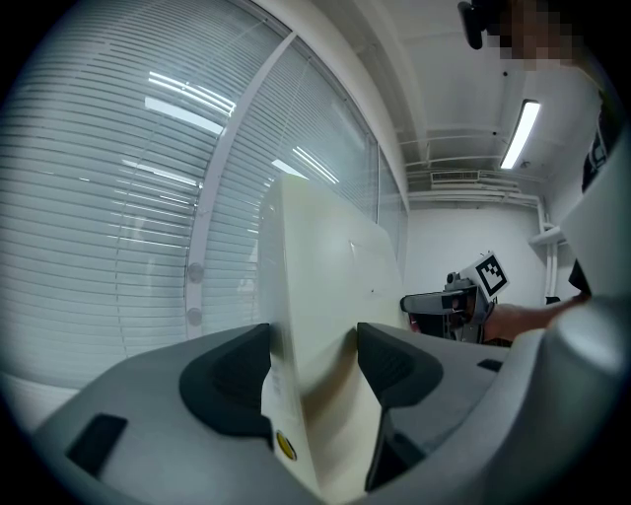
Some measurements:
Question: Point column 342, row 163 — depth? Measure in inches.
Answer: It's roughly 28.1 in from the lens.

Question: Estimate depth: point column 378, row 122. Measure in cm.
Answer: About 117.2 cm from the camera.

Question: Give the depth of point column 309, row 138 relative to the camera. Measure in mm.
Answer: I'd say 515 mm.

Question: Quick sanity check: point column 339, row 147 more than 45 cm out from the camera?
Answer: yes

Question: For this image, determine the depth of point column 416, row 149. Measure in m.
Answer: 2.168 m from the camera.

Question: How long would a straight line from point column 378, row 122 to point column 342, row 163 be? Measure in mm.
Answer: Just about 1091 mm.

